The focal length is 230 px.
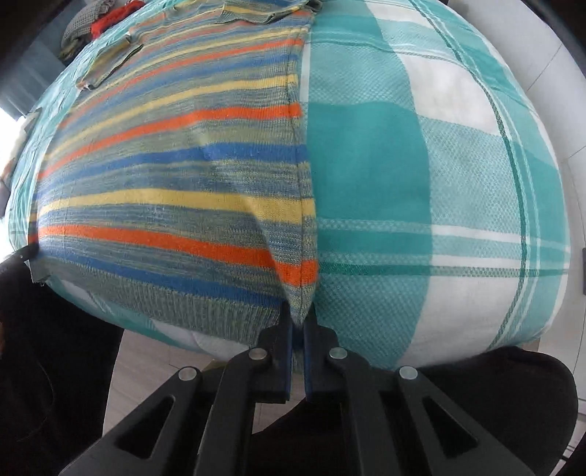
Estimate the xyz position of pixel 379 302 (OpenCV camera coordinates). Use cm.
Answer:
(3.7, 2.3, 9.1)

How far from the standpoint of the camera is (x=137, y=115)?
11.1 cm

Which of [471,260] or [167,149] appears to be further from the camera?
[167,149]

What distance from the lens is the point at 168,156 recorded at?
107 mm

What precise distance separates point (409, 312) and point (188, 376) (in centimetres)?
9.4

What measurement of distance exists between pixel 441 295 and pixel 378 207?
5.1 centimetres

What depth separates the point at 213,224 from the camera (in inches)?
4.05

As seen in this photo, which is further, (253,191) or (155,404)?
(253,191)

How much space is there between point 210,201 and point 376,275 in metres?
0.085

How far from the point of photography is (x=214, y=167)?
0.101 m

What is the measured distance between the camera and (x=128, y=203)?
0.353 ft

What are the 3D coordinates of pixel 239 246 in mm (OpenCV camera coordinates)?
(-26, -2, 102)

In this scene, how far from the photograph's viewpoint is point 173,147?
10.6cm

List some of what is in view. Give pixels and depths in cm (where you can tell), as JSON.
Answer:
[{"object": "red cloth", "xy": [109, 18]}, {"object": "teal checked cover", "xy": [439, 164], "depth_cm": 8.8}]

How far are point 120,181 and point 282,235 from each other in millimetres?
117

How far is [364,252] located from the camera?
92mm

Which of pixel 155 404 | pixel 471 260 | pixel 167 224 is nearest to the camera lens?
pixel 155 404

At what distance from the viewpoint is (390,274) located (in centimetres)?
9.0
